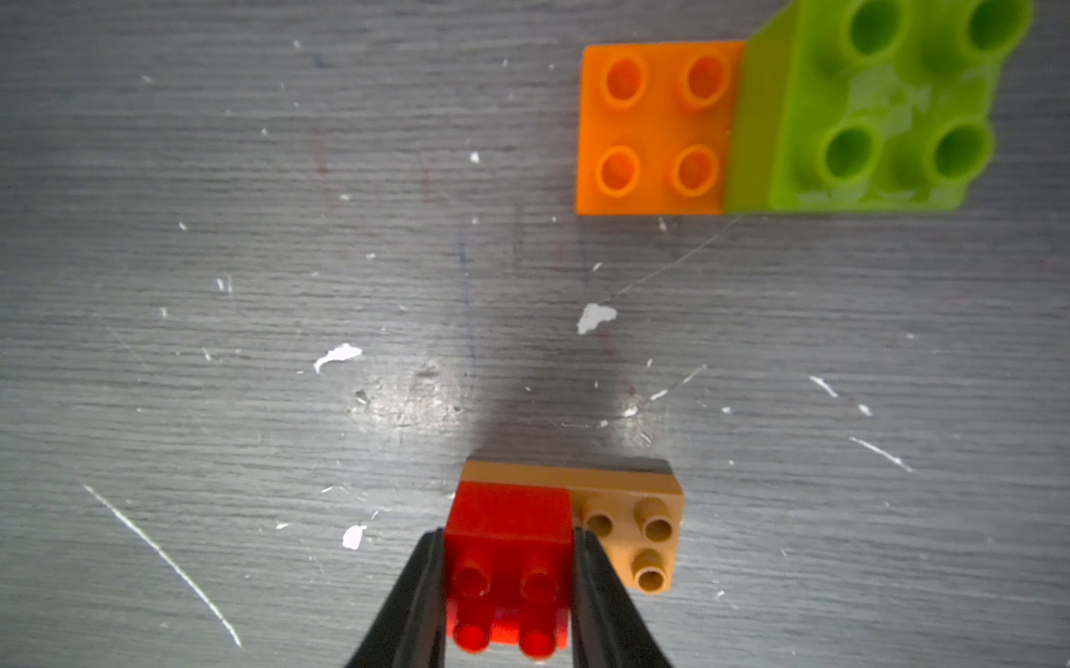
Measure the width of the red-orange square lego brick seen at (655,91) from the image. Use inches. 1.2
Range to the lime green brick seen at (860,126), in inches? 2.2
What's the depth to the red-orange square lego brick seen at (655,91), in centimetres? 7.5
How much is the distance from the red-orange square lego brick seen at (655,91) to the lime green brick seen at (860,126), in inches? 1.4
